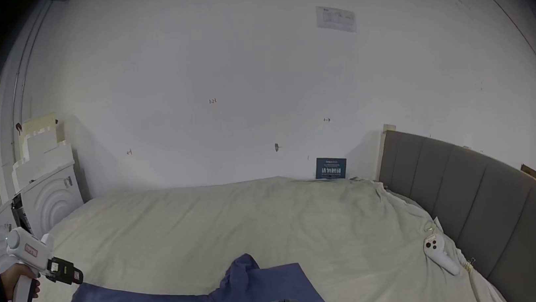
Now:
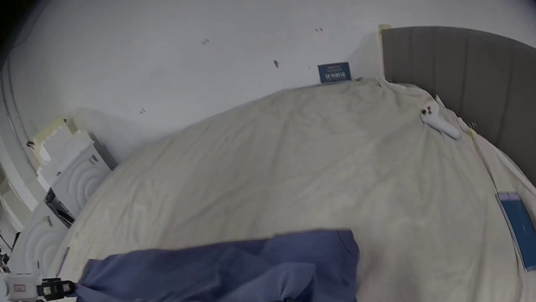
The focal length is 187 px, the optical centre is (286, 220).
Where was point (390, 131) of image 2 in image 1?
[397, 272]
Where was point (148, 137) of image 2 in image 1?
[128, 183]
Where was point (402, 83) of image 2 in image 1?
[400, 195]
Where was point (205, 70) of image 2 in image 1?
[204, 133]
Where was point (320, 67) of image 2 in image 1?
[318, 160]
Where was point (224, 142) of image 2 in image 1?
[213, 244]
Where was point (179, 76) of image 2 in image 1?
[177, 130]
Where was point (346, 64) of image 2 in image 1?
[344, 160]
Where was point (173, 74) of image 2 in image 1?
[171, 125]
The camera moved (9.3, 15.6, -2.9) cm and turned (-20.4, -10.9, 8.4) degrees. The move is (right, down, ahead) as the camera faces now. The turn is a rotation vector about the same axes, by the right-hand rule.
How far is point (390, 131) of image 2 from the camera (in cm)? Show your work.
Match in image 1: (397, 272)
Lens distortion: too large to triangulate
Estimated depth ≈ 36.4 cm
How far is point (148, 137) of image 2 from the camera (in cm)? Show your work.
Match in image 1: (128, 183)
Lens distortion: too large to triangulate
Estimated depth ≈ 109.5 cm
